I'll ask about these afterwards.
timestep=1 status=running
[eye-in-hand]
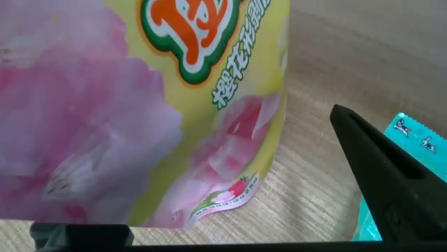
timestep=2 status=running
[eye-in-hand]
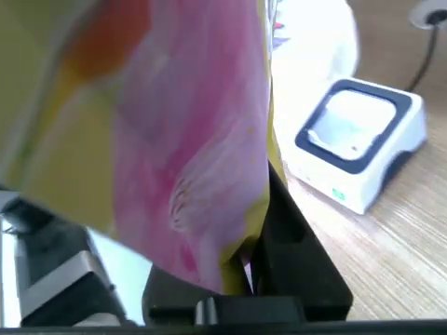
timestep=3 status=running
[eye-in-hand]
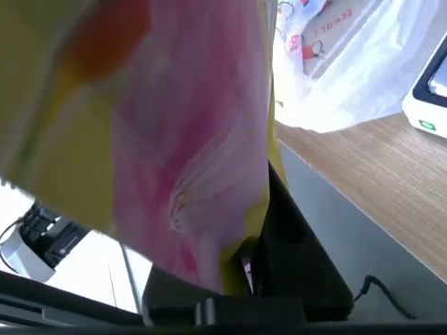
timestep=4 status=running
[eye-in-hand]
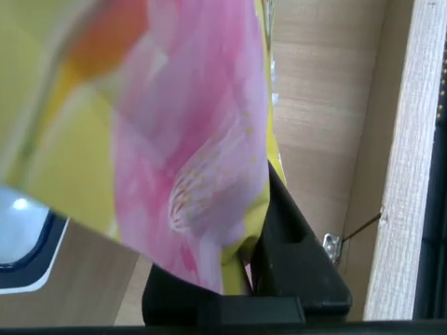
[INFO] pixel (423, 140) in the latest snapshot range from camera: 23.7 cm
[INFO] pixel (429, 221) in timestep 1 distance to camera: 6.3 cm
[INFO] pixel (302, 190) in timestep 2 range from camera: 36.2 cm
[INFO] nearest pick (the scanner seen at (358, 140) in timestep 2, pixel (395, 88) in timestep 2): The scanner seen at (358, 140) in timestep 2
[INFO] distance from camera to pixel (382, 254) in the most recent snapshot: 21.7 cm
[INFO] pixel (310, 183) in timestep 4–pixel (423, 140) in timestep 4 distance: 15.5 cm
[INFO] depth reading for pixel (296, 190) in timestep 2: 36.3 cm
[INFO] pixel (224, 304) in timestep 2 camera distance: 6.5 cm
